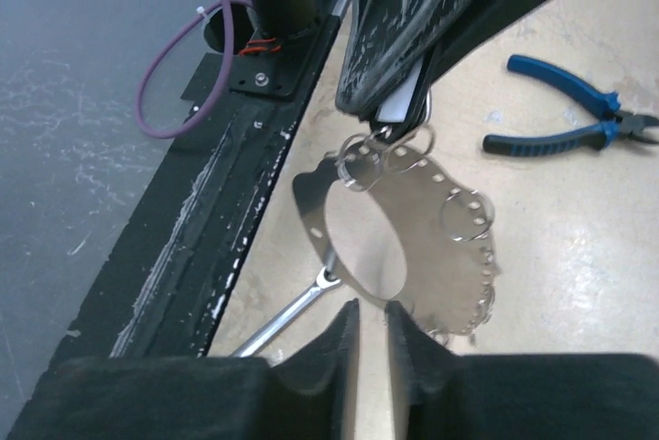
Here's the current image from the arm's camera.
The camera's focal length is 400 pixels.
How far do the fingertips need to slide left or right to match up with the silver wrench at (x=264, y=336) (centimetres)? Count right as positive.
-8

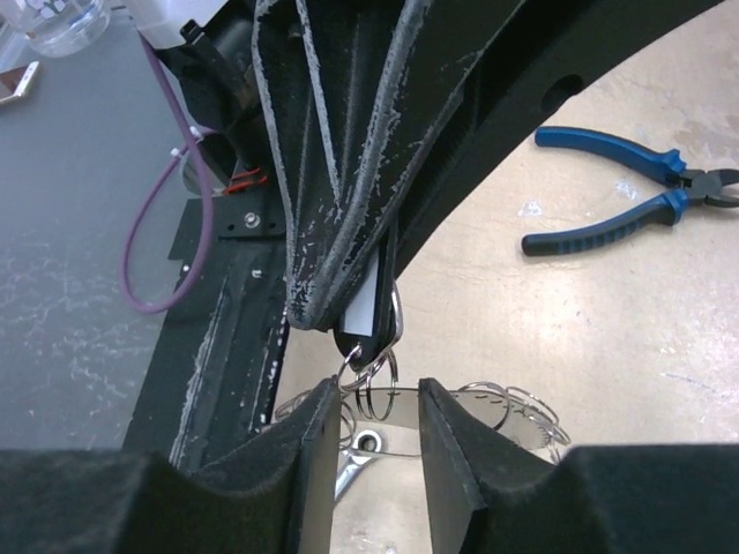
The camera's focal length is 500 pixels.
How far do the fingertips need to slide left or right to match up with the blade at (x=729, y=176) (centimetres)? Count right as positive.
+23

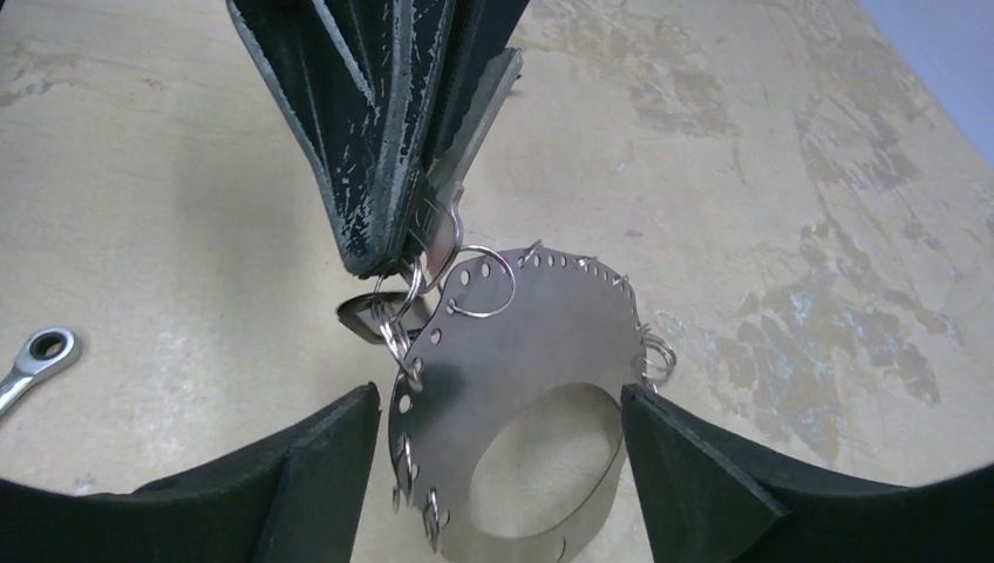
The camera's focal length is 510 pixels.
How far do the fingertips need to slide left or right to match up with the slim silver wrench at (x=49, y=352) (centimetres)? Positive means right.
-20

